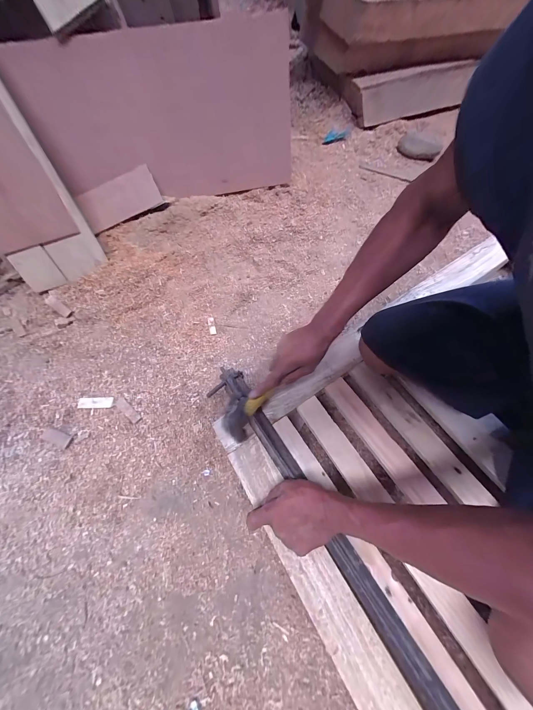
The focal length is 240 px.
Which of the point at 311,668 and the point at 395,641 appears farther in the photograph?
the point at 311,668

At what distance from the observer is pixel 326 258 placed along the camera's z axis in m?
0.73

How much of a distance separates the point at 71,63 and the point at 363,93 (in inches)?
37.40

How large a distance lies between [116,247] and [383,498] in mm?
906

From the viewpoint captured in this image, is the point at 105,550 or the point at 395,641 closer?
the point at 395,641

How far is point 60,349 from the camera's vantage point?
63.8cm

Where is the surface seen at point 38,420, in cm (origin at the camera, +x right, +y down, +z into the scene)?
(-56.9, 16.4, 58.7)

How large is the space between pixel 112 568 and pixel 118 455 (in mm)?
220

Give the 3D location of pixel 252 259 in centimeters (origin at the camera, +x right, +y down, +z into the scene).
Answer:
(-4.2, -28.9, 71.0)

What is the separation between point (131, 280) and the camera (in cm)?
66.8

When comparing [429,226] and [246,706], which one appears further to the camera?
[246,706]

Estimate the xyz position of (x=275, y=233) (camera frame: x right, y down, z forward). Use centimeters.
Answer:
(2.7, -37.2, 72.4)

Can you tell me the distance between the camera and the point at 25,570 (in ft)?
1.59

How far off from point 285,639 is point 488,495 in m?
0.46

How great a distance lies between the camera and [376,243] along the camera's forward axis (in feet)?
1.23

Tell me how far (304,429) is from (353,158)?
985mm

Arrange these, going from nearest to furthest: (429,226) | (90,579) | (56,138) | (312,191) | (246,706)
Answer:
(429,226), (246,706), (90,579), (56,138), (312,191)

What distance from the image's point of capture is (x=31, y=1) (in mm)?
440

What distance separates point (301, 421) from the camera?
56.7 cm

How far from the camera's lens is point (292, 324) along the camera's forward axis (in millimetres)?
665

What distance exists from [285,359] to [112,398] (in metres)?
0.47

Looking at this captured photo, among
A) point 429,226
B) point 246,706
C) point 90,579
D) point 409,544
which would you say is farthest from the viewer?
point 90,579

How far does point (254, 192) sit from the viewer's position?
722 millimetres
